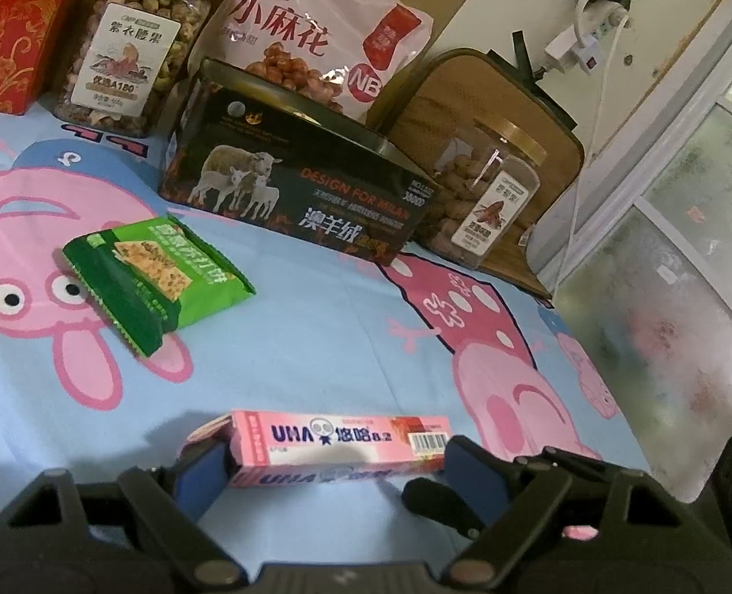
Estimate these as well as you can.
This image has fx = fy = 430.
Prompt: Say the depth of the point at <146, 237>. Use a full sentence.
Response: The camera depth at the point at <146, 237> is 18.2 cm.

Prompt: distance the point at <318, 154> and the point at <347, 457>
Use a full sentence.
Response: As the crow flies, the point at <318, 154> to the point at <347, 457> is 19.6 cm.

Prompt: The point at <308, 257> nearer to the lens than the point at <57, 483>?
Response: No.

Prompt: Give me the range from the camera to the point at <347, 457>. Use a full sentence.
Response: From where the picture was taken, the point at <347, 457> is about 15.1 cm away.

Prompt: What's the additional depth of the point at <639, 458> compared with the point at <318, 154>? Use a full sentence.
Response: The difference in camera distance, the point at <639, 458> minus the point at <318, 154>, is 15.2 cm.

Prompt: i need the depth for the point at <576, 154>
Use a full sentence.
Response: Along the camera's viewing axis, the point at <576, 154> is 63.1 cm out.

Prompt: How far is the point at <576, 154> to the point at <308, 257>? Use a full sentence.
Response: In the real scene, the point at <576, 154> and the point at <308, 257> are separated by 56.0 cm, point to point.

Prompt: Compute the norm of the vector from the point at <57, 483> to the point at <639, 458>. Use a full sentence.
Response: Going straight from the point at <57, 483> to the point at <639, 458> covers 56.0 cm.

